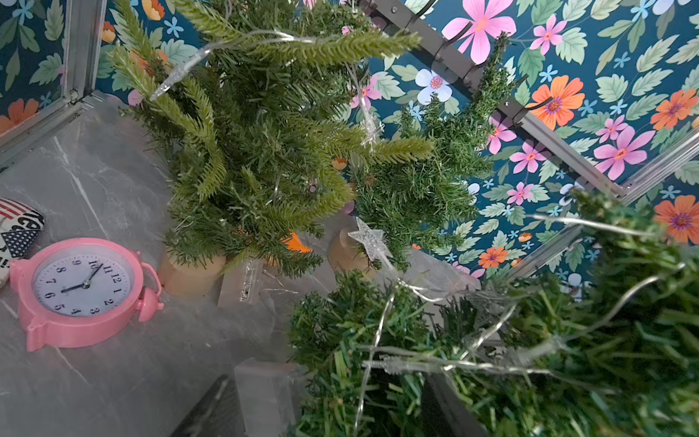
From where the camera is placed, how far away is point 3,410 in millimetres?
249

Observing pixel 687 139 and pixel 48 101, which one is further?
pixel 687 139

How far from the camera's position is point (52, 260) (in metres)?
0.308

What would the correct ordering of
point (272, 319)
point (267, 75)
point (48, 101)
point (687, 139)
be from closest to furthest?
1. point (267, 75)
2. point (272, 319)
3. point (48, 101)
4. point (687, 139)

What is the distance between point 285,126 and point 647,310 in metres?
0.235

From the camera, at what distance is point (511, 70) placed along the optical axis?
63.3 centimetres

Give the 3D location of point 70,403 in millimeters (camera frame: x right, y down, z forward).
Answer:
(-260, 161, 276)

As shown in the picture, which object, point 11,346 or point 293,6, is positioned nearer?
point 293,6

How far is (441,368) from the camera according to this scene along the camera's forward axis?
5.62 inches

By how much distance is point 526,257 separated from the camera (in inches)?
39.07

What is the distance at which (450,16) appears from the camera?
56.9 cm

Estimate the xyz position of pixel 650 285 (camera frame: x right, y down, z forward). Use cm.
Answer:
(10.9, 2.3, 11.8)

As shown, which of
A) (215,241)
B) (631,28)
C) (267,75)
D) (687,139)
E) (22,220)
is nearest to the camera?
(267,75)

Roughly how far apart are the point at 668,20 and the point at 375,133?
72.0 centimetres

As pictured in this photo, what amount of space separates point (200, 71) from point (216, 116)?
3.3cm

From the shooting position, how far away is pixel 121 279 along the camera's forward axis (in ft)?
1.117

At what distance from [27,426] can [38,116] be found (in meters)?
0.433

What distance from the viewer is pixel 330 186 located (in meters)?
0.251

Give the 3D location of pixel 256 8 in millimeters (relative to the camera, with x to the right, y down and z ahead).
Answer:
(-70, -146, 225)

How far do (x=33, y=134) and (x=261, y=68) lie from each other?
453 mm

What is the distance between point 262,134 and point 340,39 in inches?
4.04

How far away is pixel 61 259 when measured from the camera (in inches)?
12.41
